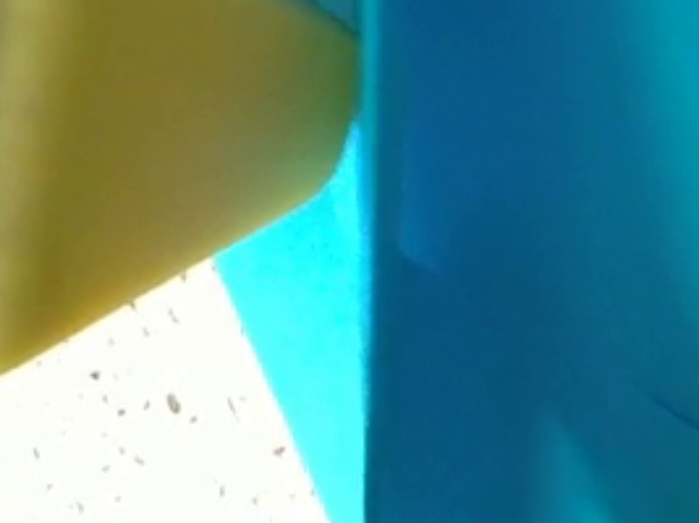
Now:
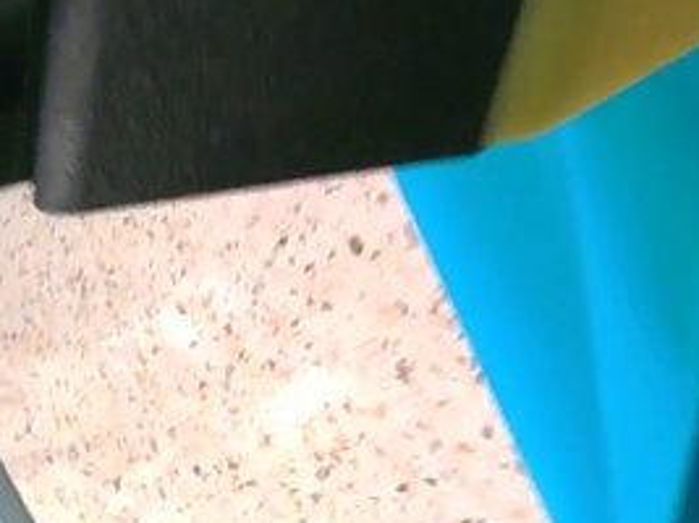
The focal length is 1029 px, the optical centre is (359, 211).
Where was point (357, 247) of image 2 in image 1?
[174, 404]
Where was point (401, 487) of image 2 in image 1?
out of view
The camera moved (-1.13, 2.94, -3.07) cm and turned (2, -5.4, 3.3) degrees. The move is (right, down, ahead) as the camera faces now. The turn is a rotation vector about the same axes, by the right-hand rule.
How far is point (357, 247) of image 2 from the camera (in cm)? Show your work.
In image 1: (174, 404)
Lens distortion: small
Corrected for the turn = (174, 404) rotated by (-2, 5.4, -3.3) degrees = (284, 446)
Disparity in y = 446 - 247 = 199 px
Pixels from centre = 446 - 211 = 235 px
Depth = (focal length × move down - pixels from centre × move ahead) / disparity = (1029 × 2.94 - 235 × (-3.07)) / 199 = (3025.26 - (-721.45)) / 199 = 3746.71 / 199 = 18.8 cm
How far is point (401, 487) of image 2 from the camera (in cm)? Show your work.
In image 1: out of view, so can't triangulate
Estimated depth ≈ 18.8 cm
